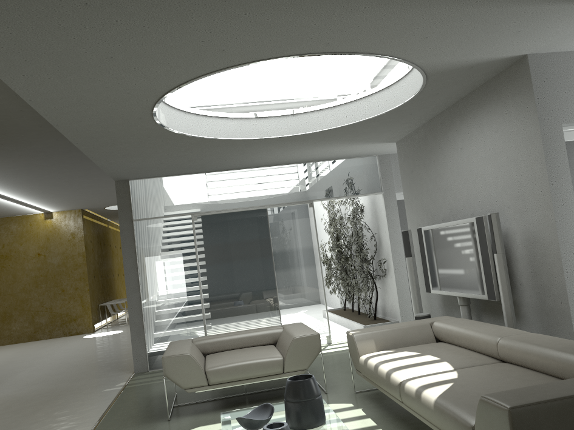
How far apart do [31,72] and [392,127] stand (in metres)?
4.16

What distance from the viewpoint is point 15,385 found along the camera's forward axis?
7748 mm

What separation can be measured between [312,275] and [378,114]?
9.81ft

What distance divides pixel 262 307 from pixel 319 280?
3.00ft

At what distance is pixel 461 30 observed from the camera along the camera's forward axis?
3.66 metres

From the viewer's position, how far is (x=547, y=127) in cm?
429

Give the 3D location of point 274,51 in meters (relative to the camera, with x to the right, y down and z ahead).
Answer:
(-0.08, -1.10, 3.62)

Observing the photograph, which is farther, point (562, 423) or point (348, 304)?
point (348, 304)

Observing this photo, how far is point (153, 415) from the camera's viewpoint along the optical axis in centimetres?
510

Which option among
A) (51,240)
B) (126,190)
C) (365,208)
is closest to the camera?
(126,190)

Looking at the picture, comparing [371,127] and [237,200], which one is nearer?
[371,127]

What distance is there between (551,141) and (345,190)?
4.04 meters

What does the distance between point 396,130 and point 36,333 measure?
11.5 m

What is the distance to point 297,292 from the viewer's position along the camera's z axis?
7833 millimetres

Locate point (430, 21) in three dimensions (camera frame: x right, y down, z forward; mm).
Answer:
(923, -1242, 3439)

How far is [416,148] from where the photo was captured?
22.1 ft

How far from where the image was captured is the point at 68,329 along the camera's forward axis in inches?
556

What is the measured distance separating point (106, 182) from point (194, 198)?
4.00m

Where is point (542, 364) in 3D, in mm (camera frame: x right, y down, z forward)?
(1535, 903, 3225)

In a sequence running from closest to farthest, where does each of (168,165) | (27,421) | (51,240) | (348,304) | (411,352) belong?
1. (411,352)
2. (27,421)
3. (168,165)
4. (348,304)
5. (51,240)

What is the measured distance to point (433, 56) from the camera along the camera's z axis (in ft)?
13.5

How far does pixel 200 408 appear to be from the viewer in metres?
5.14

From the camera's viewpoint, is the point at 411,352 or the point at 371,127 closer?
the point at 411,352
